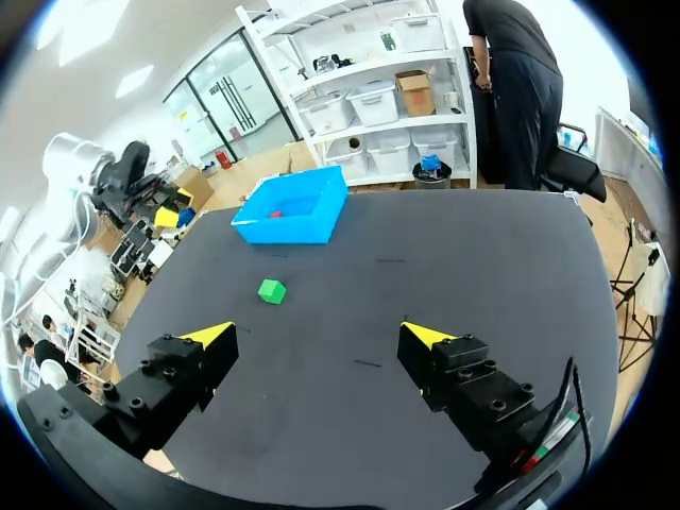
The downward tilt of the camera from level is 45°.
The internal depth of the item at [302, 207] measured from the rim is 0.071 m.
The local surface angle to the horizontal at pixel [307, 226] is 88°.
